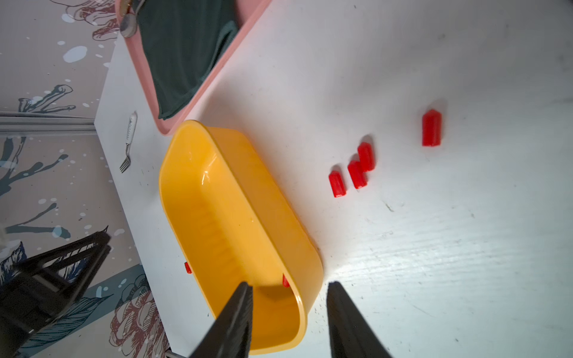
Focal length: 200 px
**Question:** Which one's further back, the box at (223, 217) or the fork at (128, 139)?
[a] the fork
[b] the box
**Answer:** [a]

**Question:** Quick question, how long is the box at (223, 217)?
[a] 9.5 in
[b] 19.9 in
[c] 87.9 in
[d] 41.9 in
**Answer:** [a]

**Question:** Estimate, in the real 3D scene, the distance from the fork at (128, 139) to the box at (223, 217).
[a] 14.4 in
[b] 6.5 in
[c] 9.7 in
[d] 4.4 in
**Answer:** [a]

